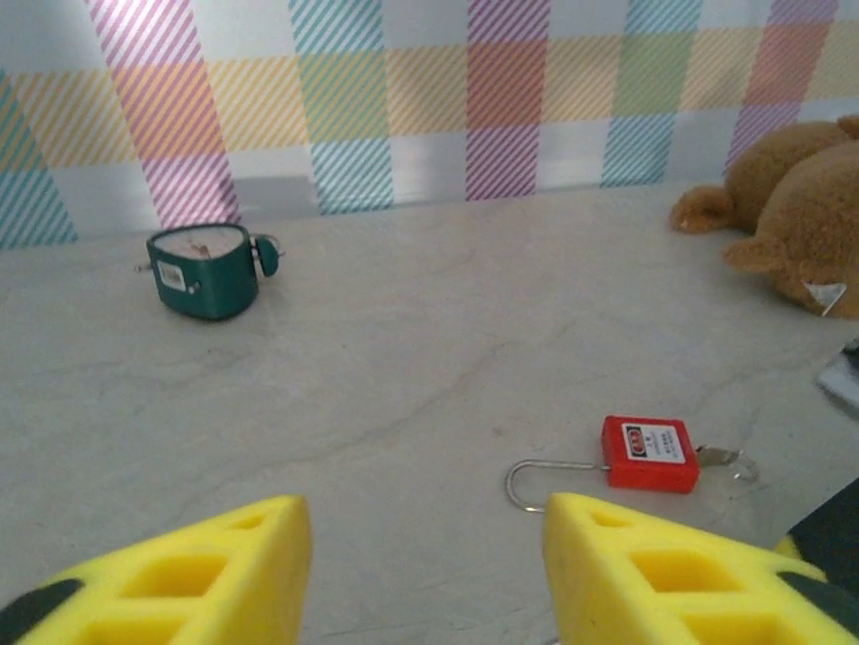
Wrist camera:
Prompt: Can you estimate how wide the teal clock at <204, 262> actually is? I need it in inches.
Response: About 3.9 in

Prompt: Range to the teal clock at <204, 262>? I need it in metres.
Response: About 0.407 m

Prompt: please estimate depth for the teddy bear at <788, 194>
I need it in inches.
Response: About 16.2 in

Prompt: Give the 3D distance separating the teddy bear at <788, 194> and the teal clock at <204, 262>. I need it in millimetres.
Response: About 461 mm

